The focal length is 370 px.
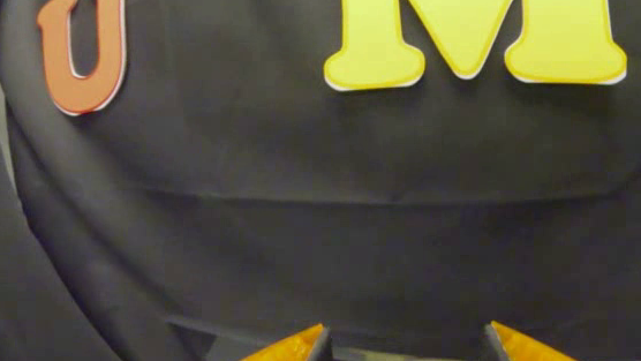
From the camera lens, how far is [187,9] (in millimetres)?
449

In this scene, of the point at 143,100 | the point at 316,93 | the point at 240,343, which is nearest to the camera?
the point at 316,93

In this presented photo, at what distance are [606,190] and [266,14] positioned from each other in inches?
20.67

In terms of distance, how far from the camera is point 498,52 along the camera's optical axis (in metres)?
0.365

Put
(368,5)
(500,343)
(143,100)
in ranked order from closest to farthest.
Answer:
(500,343)
(368,5)
(143,100)

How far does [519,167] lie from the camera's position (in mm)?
417

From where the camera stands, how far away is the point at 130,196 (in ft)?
2.044

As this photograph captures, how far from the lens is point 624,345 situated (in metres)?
0.457

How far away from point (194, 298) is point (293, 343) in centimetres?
66.6

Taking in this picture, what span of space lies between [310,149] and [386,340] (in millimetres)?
422

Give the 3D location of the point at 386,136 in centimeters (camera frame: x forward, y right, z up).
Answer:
(45.0, 8.0, 6.2)

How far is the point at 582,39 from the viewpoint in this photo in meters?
0.319

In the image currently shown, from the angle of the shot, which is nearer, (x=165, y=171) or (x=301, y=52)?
(x=301, y=52)

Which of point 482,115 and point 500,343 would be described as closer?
point 500,343

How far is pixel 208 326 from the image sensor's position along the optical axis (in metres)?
0.748

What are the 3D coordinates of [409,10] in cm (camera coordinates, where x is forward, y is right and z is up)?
(37.5, 9.0, 22.3)

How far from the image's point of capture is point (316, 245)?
55.5 centimetres

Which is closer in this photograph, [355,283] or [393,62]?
[393,62]

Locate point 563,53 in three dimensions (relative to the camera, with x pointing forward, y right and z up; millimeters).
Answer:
(335, 267, 173)

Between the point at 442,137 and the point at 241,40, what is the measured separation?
0.971 ft

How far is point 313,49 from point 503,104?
0.792 ft

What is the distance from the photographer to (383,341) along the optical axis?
2.035 ft

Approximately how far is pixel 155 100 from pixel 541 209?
590 mm
